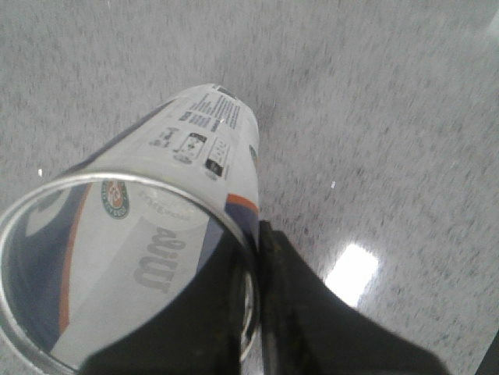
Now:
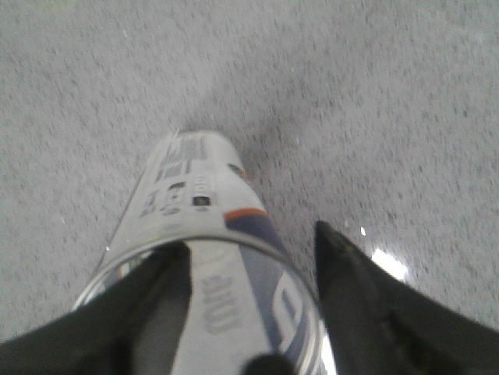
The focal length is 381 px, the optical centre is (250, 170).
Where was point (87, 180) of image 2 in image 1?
[65, 139]
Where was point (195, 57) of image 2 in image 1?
[174, 24]
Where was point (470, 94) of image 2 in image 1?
[428, 65]
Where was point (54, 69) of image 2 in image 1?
[34, 32]
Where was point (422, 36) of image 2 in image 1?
[387, 12]
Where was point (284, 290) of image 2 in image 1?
moved
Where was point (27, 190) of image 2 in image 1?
[3, 147]
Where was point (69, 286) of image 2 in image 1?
hidden
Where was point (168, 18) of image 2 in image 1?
out of view
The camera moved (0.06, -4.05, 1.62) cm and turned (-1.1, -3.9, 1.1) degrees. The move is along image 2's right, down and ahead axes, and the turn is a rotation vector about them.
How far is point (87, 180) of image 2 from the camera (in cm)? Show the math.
Match in image 1: (65, 139)
Lens distortion: small
Corrected for the turn = (65, 139) rotated by (1.1, 3.9, -1.1) degrees = (95, 136)
Disparity in y = 136 − 180 = -44 px
Pixels from centre = 136 − 170 = -34 px
Depth = (focal length × move down − pixels from centre × move ahead) / disparity = (381 × (-4.05) − (-34) × 1.62) / (-44) = (-1543.05 − (-55.08)) / (-44) = -1487.97 / (-44) = 33.8 cm
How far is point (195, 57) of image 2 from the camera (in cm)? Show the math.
Match in image 1: (174, 24)
Lens distortion: small
Corrected for the turn = (174, 24) rotated by (1.1, 3.9, -1.1) degrees = (197, 19)
Disparity in y = 19 − 57 = -38 px
Pixels from centre = 19 − 170 = -151 px
Depth = (focal length × move down − pixels from centre × move ahead) / disparity = (381 × (-4.05) − (-151) × 1.62) / (-38) = (-1543.05 − (-244.62)) / (-38) = -1298.43 / (-38) = 34.2 cm
